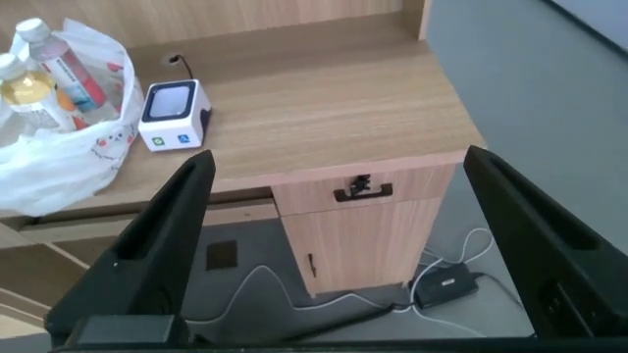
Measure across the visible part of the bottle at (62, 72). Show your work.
Real size ≈ 4.9 cm
Opposite edges: (54, 80), (78, 59)
Apparent size = √((78 − 54)² + (80 − 59)²) = 32 px
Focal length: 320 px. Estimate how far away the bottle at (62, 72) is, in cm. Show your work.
Depth = focal length × real size ÷ apparent size = 320 × 4.9 ÷ 32 = 49.0 cm
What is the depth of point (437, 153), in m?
0.490
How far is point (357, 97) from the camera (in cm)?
56.2
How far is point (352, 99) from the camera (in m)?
0.559
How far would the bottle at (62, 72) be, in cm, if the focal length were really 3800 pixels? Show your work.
Depth = focal length × real size ÷ apparent size = 3800 × 4.9 ÷ 32 = 581.9 cm
